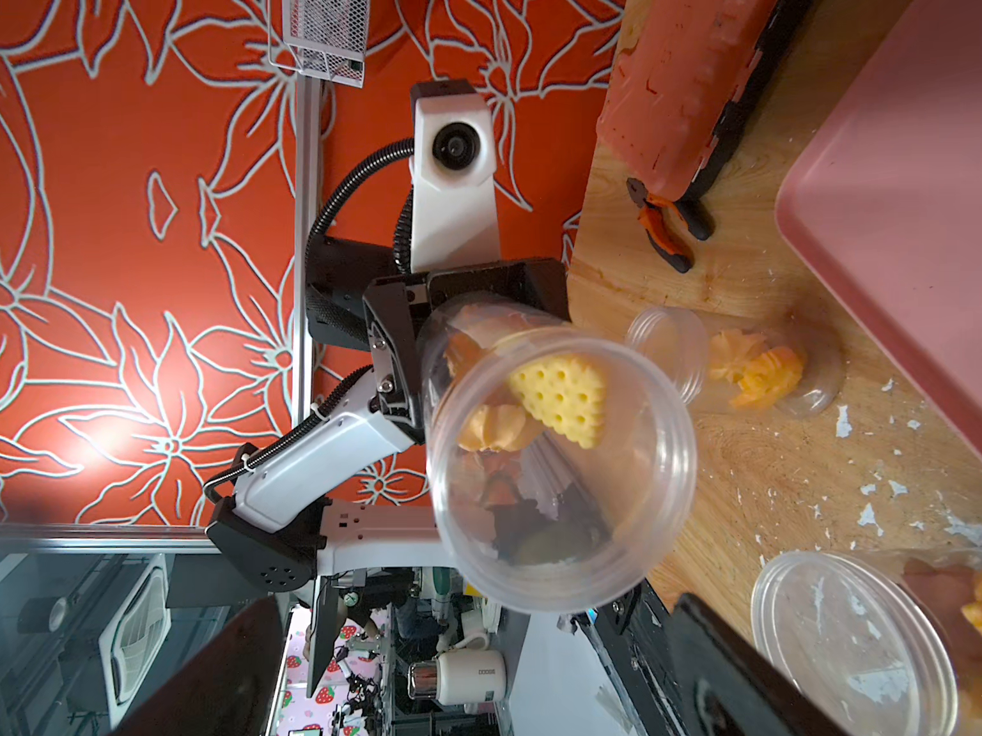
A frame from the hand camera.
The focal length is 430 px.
| fingertip-to-pink tray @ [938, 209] distance (millimeters) | 319 |
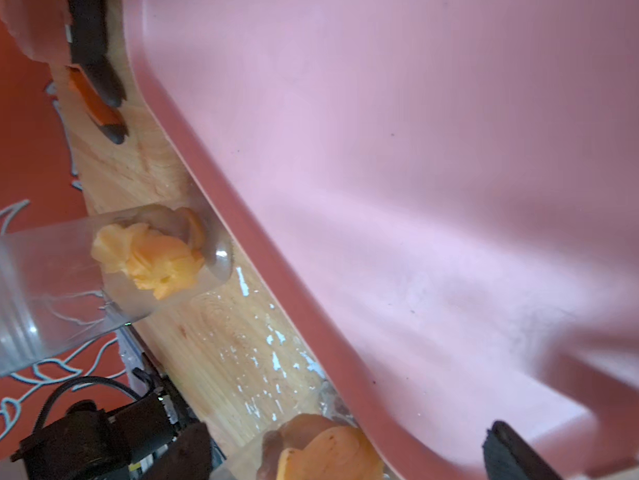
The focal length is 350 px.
| fingertip-to-pink tray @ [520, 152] distance (millimeters) | 85 |
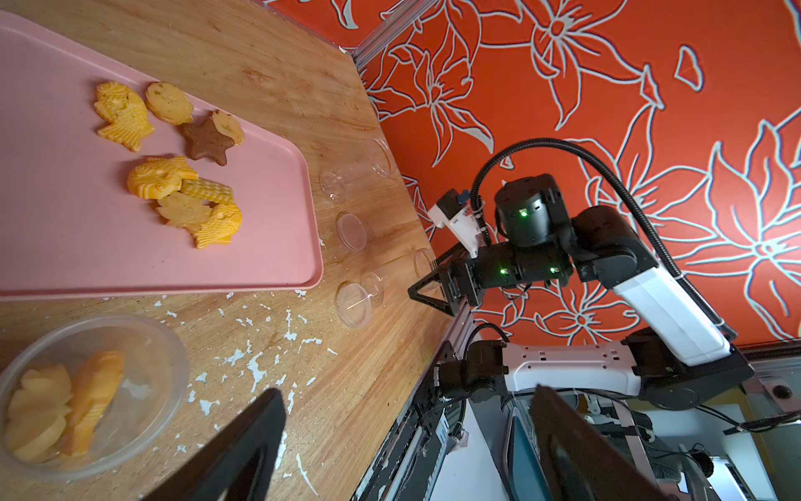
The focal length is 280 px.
| fingertip-to-brown star distance (millimeters) | 352 |
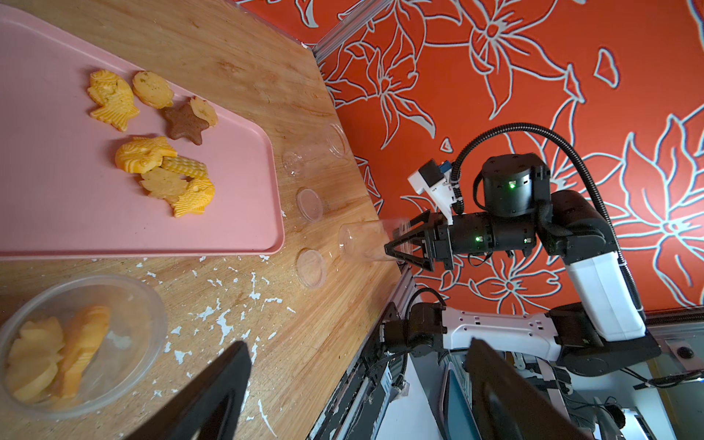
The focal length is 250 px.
| fingertip-to-pink tray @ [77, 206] distance (millimeters) | 291 |
